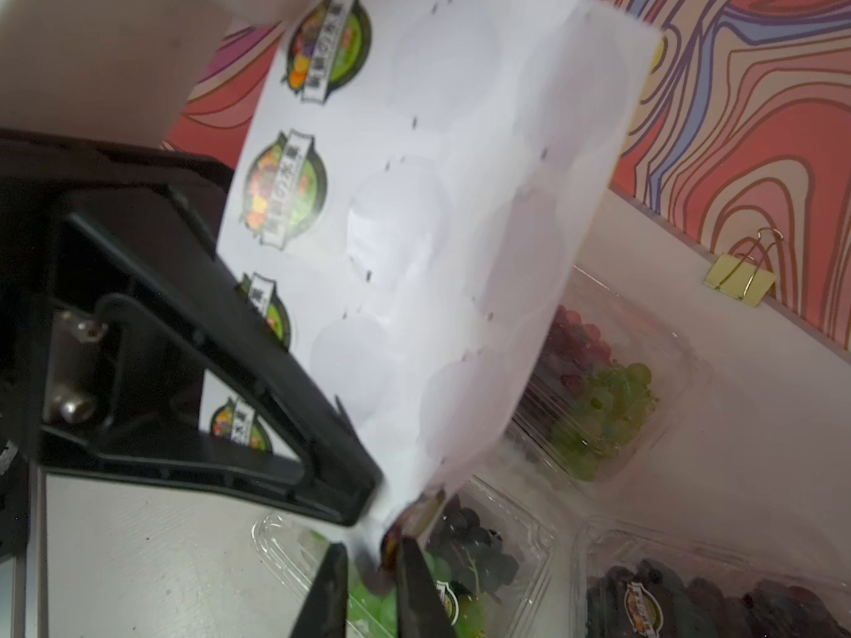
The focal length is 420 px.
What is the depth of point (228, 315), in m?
0.087
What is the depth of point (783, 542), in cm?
31.2
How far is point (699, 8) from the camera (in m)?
0.430
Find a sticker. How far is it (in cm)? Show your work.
Position in the image: (331, 37)
Edge pixels: (303, 19), (357, 72)
Apparent span = √((357 - 303)² + (72 - 19)²) = 76 px
Physical span ≈ 1.6 cm
Distance = focal length × physical span / apparent span = 420 × 1.6 / 76 = 8.8 cm
